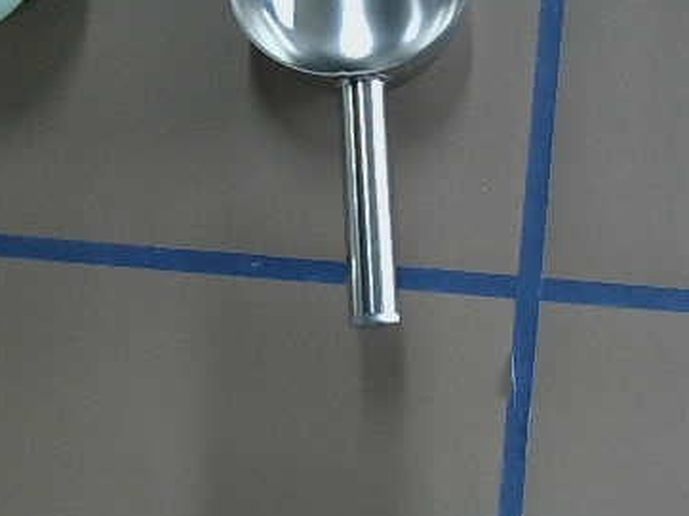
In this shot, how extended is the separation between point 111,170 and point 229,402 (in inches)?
4.51

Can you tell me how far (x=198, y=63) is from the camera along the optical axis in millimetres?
397

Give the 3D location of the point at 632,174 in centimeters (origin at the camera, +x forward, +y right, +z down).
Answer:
(36.4, 12.3, -3.6)

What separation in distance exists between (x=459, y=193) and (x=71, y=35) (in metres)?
0.19

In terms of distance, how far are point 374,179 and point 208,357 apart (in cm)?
11.7

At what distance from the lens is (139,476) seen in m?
0.40

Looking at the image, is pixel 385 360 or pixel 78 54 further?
pixel 78 54

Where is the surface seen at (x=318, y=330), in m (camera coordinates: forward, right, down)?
(0.385, -0.011, 0.031)

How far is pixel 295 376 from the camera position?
1.265 ft

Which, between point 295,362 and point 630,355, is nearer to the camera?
point 630,355

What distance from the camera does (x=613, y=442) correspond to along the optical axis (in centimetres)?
36.2

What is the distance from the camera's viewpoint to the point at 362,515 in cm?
37.9

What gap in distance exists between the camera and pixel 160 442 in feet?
1.29

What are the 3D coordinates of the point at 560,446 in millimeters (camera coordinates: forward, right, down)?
(366, 91, 80)

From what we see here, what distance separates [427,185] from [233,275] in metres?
0.09

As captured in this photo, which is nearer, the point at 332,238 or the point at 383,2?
the point at 383,2

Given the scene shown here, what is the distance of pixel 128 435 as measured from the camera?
39.7cm

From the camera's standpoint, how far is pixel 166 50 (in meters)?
0.40

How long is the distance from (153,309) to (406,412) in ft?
0.39

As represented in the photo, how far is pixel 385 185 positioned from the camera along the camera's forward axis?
1.097 ft

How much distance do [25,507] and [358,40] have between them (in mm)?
247
